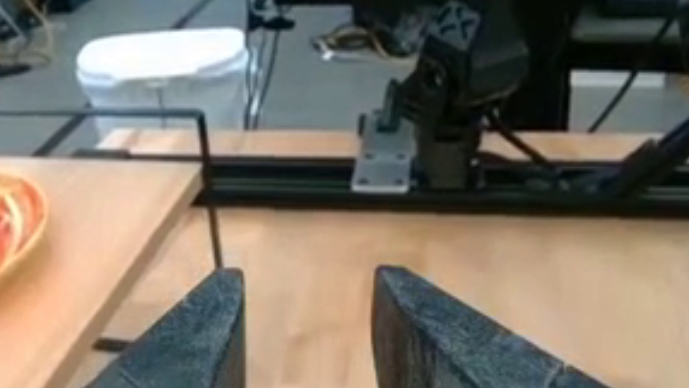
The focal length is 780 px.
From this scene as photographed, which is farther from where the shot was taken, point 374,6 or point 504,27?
point 374,6

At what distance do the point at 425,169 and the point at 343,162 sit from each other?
93mm

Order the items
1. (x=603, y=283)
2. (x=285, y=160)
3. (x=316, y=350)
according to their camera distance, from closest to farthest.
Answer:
(x=316, y=350) → (x=603, y=283) → (x=285, y=160)

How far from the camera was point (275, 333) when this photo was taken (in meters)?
0.56

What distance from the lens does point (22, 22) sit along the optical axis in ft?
13.87

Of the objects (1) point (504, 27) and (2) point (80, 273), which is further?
(1) point (504, 27)

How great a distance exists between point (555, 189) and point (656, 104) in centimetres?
32.6

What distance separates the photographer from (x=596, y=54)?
3.190 ft

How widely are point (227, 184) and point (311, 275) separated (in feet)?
0.52

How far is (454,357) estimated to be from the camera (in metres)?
0.08

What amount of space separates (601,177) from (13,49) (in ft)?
12.52

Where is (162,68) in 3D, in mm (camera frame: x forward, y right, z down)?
(1881, -452, -310)

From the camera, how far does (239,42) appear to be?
1964mm

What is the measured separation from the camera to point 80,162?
471 mm

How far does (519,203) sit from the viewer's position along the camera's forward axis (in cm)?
69.5

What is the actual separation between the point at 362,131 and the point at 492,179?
0.560ft

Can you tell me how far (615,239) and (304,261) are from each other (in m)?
0.25

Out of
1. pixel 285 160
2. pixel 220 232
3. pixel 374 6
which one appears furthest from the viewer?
pixel 374 6

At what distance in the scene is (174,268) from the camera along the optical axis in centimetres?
63.5

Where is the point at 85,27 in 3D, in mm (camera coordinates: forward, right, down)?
(4157, -1437, -923)

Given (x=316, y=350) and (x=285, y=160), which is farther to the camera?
(x=285, y=160)

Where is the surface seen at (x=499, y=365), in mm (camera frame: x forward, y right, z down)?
(77, 14, 16)

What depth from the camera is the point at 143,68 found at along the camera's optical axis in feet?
6.21
